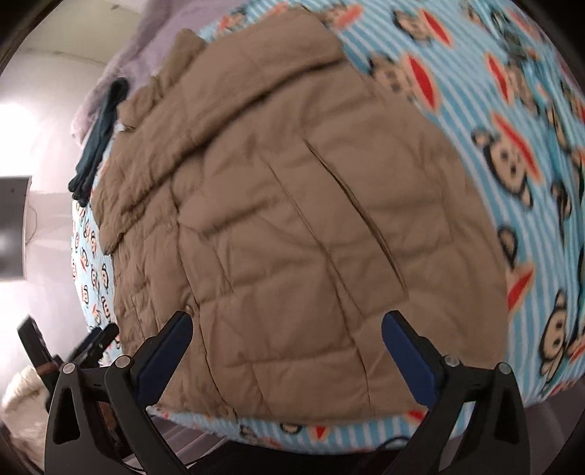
[INFO] the spot at (391, 217) distance to camera (centimetres): 13.3
[INFO] the spot at (437, 194) distance to camera (centimetres): 11.8
[INFO] the spot at (334, 285) distance to camera (centimetres): 15.1
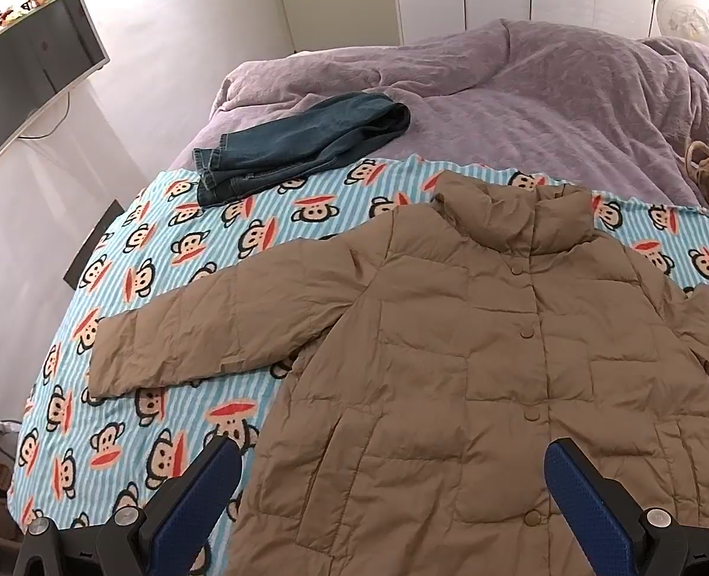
[INFO] the spot at (513, 519) distance to camera (centimetres): 25.1
[INFO] the spot at (296, 575) distance to camera (centimetres): 24.9
[INFO] the spot at (494, 413) distance to camera (centimetres): 32.1
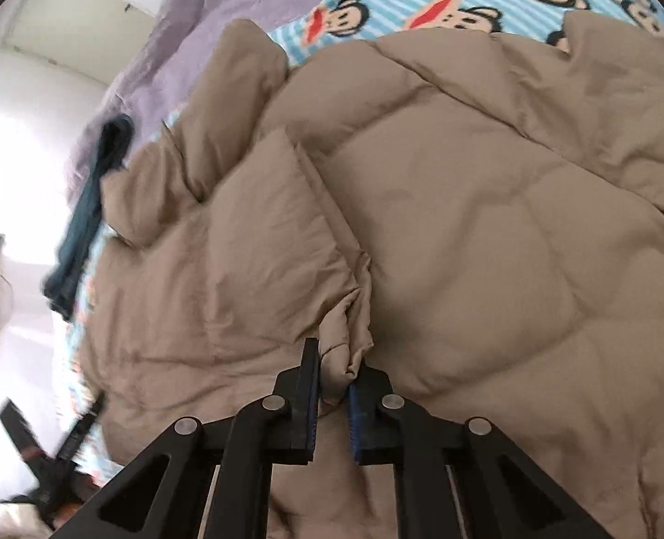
[INFO] the spot at (155, 83) distance to camera (centimetres): 40.8
[INFO] the spot at (432, 351) distance to camera (centimetres): 9.9
[INFO] the spot at (238, 342) distance to camera (centimetres): 13.5
